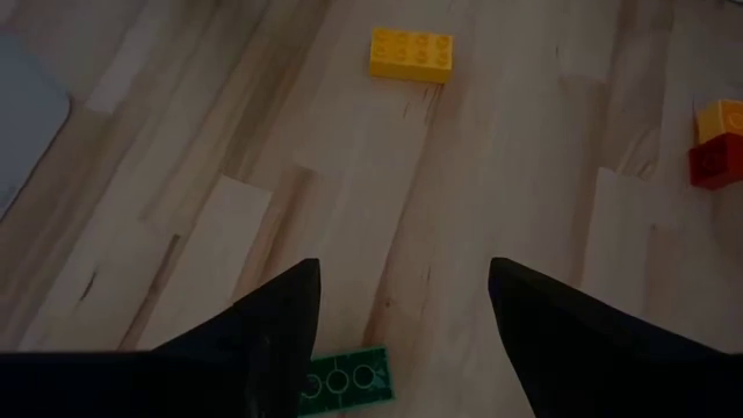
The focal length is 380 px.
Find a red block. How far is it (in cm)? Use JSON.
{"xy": [715, 157], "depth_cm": 28.1}
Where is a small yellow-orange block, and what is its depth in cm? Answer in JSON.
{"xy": [411, 53], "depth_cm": 28.9}
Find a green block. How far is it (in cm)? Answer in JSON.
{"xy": [350, 379], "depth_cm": 22.2}
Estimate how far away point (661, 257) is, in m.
0.279
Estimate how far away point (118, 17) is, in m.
0.303
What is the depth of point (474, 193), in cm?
28.3
